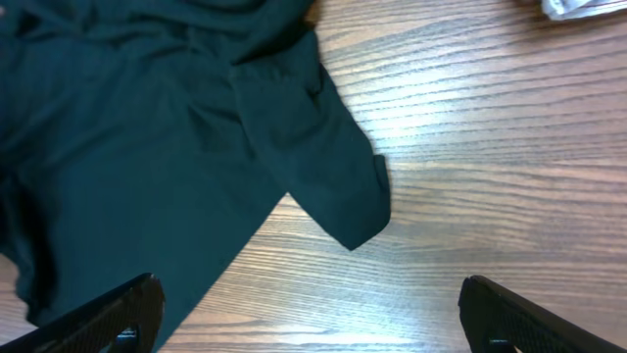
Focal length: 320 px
**Question:** For alignment with the black garment @ (174, 117), is a left correction of the hand required?
**Answer:** Yes.

**Question:** tcp to the black garment @ (174, 117) along the approach axis, how far
**Answer:** That'd be 26.4 centimetres.

